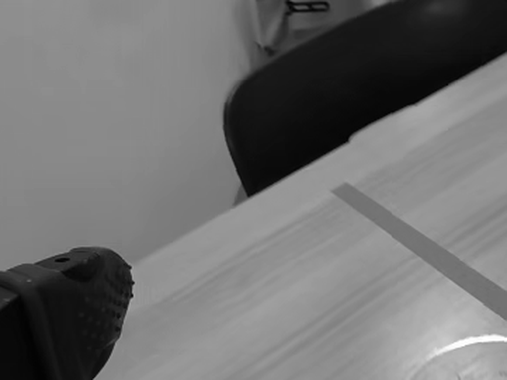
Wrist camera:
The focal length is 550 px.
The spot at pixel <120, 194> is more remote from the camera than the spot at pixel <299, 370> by 796 millimetres.
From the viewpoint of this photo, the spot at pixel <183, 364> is 443 millimetres away.
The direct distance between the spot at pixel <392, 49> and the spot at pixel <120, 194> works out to 690 millimetres.
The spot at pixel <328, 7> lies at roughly 2697 millimetres from the camera.
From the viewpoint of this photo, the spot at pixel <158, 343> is 476 millimetres away.
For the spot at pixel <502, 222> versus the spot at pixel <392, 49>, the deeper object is the spot at pixel <392, 49>.
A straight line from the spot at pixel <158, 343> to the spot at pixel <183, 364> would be 43 millimetres long.
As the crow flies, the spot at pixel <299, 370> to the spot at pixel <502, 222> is 213 millimetres.
